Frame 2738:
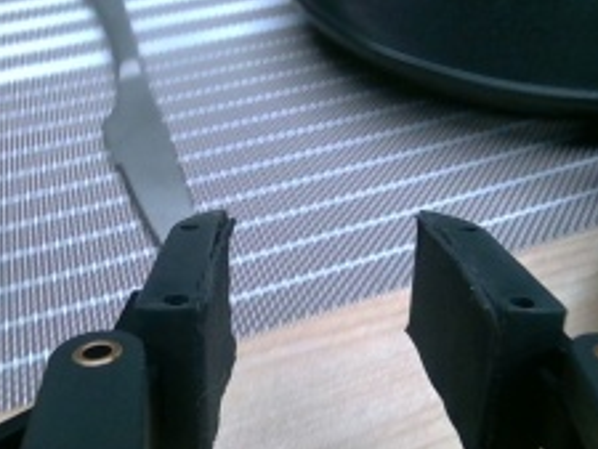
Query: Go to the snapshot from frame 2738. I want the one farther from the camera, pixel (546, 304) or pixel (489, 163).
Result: pixel (489, 163)
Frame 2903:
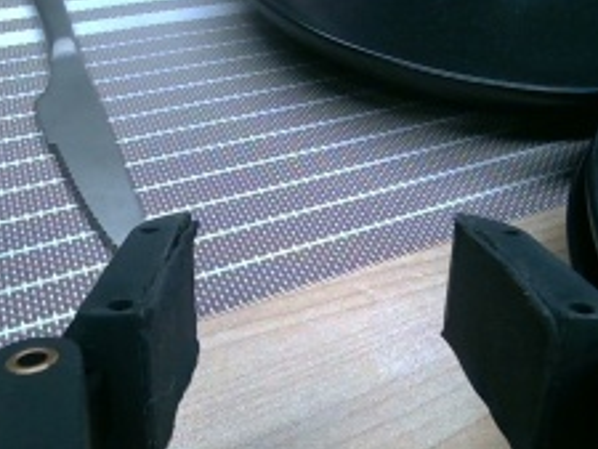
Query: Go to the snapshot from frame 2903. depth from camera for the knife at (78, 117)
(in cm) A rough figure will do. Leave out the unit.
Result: 19
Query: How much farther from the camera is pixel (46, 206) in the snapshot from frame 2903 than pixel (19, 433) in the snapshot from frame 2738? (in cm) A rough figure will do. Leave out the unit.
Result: 10
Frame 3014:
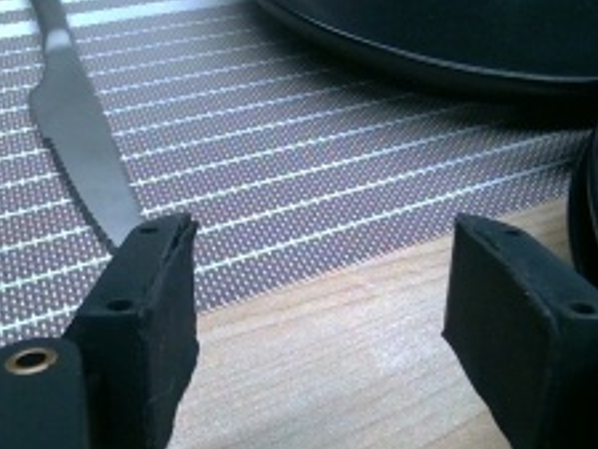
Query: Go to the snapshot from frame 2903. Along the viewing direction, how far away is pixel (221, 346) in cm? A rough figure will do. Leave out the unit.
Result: 14
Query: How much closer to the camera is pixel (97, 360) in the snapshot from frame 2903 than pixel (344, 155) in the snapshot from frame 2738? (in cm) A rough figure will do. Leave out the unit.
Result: 13
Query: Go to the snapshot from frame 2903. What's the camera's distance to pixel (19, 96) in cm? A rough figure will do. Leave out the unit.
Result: 20
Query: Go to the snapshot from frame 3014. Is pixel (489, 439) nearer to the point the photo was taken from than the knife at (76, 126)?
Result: Yes
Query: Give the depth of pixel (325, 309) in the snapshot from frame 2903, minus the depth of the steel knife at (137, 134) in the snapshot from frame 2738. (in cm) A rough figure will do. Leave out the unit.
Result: -5
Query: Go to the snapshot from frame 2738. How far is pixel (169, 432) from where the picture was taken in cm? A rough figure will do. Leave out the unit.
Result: 8
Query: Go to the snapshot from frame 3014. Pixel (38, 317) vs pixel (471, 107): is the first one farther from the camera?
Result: No
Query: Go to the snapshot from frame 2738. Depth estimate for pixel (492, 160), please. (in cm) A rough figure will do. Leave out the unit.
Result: 20
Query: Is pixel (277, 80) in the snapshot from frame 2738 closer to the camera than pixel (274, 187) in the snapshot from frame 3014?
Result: No
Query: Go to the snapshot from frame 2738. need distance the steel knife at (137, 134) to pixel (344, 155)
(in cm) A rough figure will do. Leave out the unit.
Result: 7
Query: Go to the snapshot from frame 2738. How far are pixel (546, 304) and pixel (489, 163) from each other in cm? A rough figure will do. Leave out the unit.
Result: 13
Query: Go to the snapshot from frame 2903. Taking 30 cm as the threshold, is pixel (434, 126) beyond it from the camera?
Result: No
